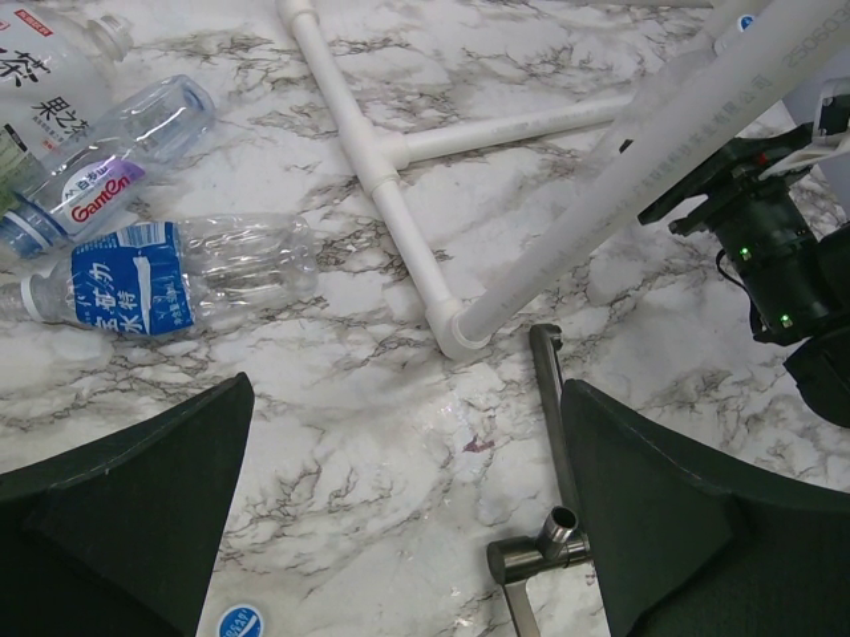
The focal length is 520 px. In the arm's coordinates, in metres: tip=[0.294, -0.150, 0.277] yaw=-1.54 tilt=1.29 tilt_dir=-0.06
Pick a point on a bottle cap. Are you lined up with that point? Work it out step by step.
Bottle cap: at (110, 29)
Going straight down, the gripper lands at: (323, 486)
Offset right in the picture ~ -0.195 m
Offset up in the picture ~ 0.330 m
Picture right, in the arm's axes = (cos(yaw), sin(yaw)) = (cos(-1.54), sin(-1.54)) = (0.031, -1.000)
Picture up, in the arm's axes = (-sin(yaw), cos(yaw)) = (1.000, 0.031)
Move = offset right * picture right + offset up * picture up = -0.195 * (0.031, -1.000) + 0.330 * (1.000, 0.031) = (0.324, 0.205) m
Goal = tip + move = (0.294, -0.150) + (0.324, 0.205) = (0.618, 0.055) m
Length of the move = sqrt(0.324**2 + 0.205**2) = 0.383 m
Lined up (within 0.02 m)? 0.383 >= 0.02, so no
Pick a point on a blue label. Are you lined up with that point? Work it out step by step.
Blue label: at (128, 278)
Going straight down, the gripper lands at: (323, 486)
Offset right in the picture ~ -0.146 m
Offset up in the picture ~ 0.129 m
Picture right, in the arm's axes = (cos(yaw), sin(yaw)) = (cos(-1.54), sin(-1.54)) = (0.031, -1.000)
Picture up, in the arm's axes = (-sin(yaw), cos(yaw)) = (1.000, 0.031)
Move = offset right * picture right + offset up * picture up = -0.146 * (0.031, -1.000) + 0.129 * (1.000, 0.031) = (0.124, 0.150) m
Goal = tip + move = (0.294, -0.150) + (0.124, 0.150) = (0.418, 0.000) m
Length of the move = sqrt(0.124**2 + 0.150**2) = 0.195 m
Lined up (within 0.02 m)? 0.195 >= 0.02, so no
